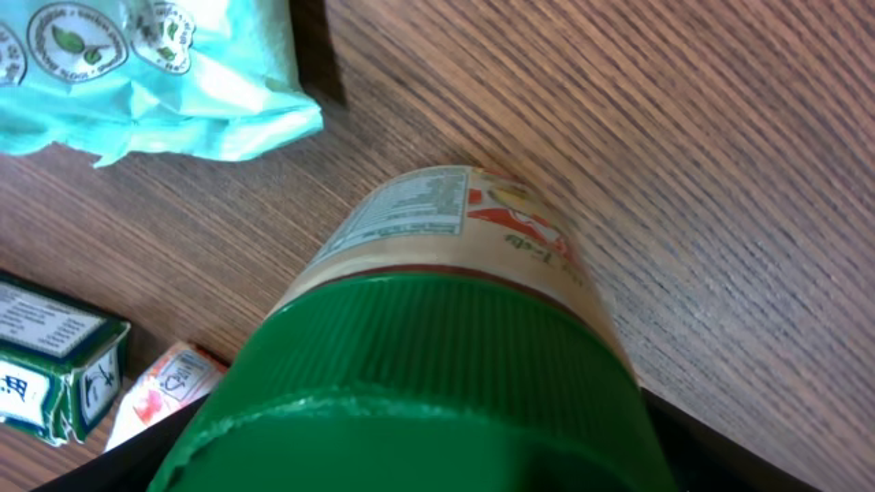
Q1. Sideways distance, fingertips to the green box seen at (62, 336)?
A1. 4.4 in left

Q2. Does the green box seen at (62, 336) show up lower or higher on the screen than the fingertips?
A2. higher

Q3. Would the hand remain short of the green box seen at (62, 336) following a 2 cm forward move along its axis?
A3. yes

